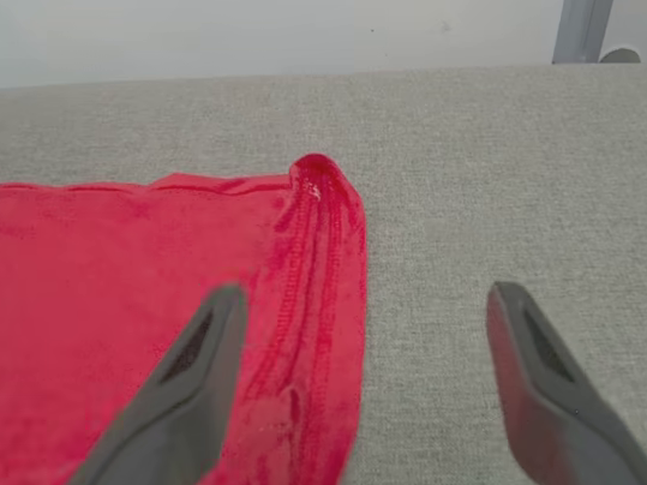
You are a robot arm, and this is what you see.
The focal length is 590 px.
The surface at 352,355 has a depth from the camera of 8.2 inches.
Measured from the camera, the surface at 65,313 is 9.2 inches away.
Comparing how far the surface at 426,345 and the surface at 351,3 are from the camera, the farther is the surface at 351,3.
In this photo, of the surface at 586,21 and the surface at 46,297, the one closer to the camera is the surface at 46,297.
The surface at 217,228 appears at a camera distance of 10.3 inches.
